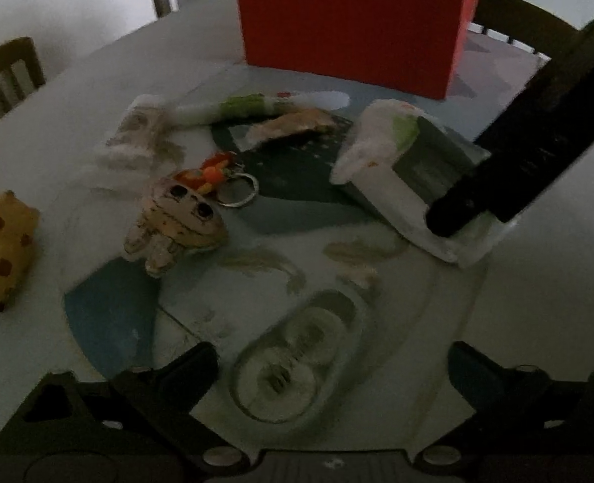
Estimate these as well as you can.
### quick check: the point at (116,281) or the point at (117,71) closer to cam?
a. the point at (116,281)
b. the point at (117,71)
a.

### Estimate the distance that separates the point at (66,339) and the point at (116,281).
a. 2.6 cm
b. 4.7 cm
c. 1.4 cm
b.

### quick check: the point at (258,35) or the point at (256,368) closer to cam?
a. the point at (256,368)
b. the point at (258,35)
a.

### Which is nearer to us in this shot, the point at (492,15) or the point at (28,377)?
a. the point at (28,377)
b. the point at (492,15)
a.

